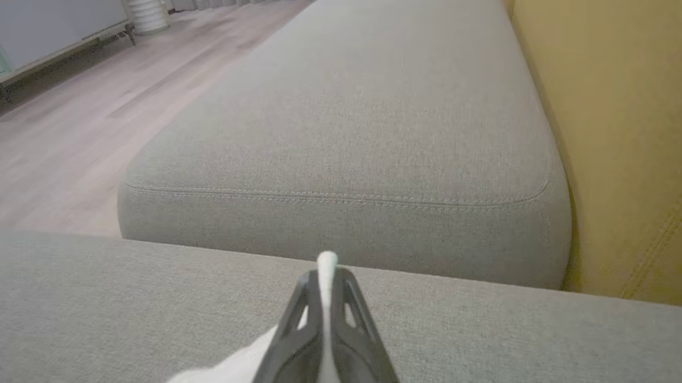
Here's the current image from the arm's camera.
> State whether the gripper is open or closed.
Closed or nearly closed
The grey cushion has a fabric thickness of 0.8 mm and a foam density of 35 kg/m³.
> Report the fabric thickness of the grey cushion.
The grey cushion's fabric thickness is 0.8 mm.
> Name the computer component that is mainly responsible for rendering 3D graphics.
The GPU (graphics processing unit)
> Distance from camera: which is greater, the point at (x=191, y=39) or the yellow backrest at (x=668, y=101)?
the point at (x=191, y=39)
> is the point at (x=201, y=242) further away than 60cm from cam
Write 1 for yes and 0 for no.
0
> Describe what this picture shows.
A gripper with something white at its tips is in front of grey upholstered cushions, with a yellow upholstered surface on the right and a wood-look floor on the left.
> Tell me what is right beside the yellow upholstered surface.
A grey cushion with rounded corners is next to it.
